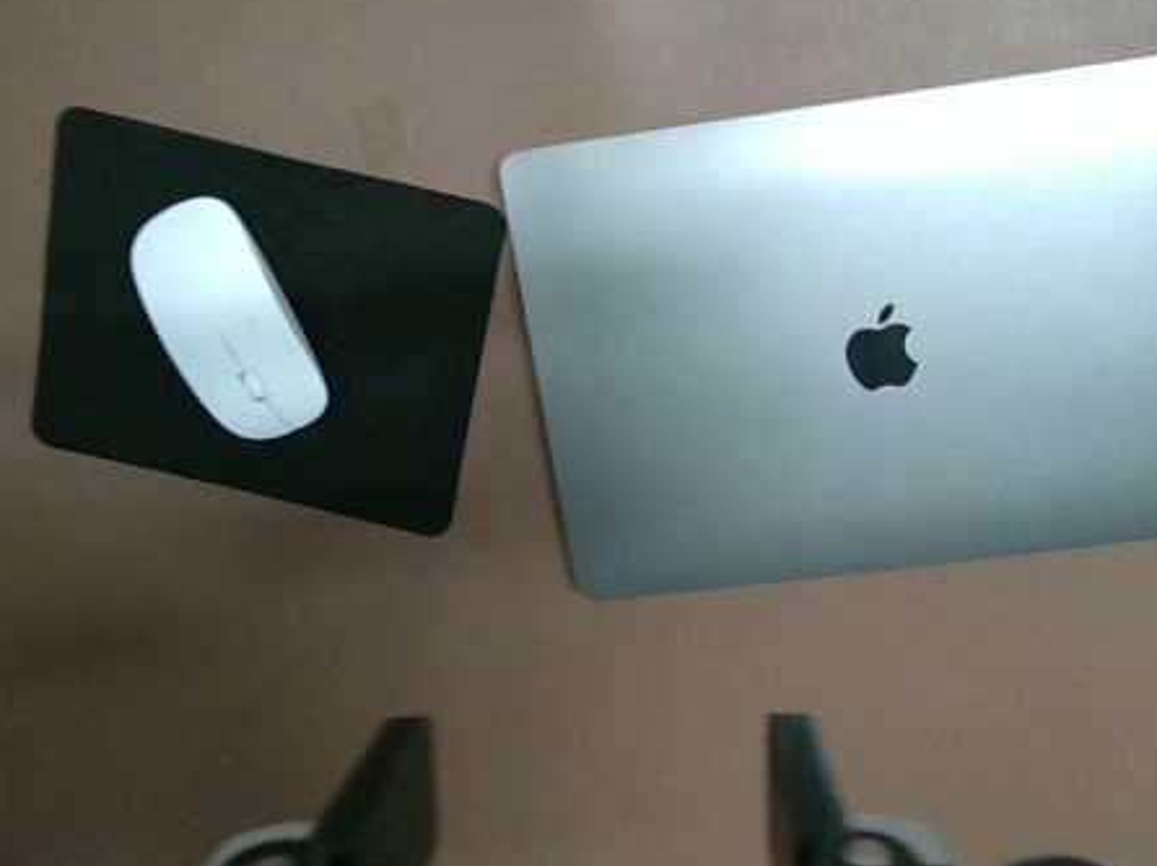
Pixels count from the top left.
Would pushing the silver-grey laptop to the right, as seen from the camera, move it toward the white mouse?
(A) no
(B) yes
A
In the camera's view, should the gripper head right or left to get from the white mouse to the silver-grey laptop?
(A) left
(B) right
B
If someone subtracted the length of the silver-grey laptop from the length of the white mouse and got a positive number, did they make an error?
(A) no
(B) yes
B
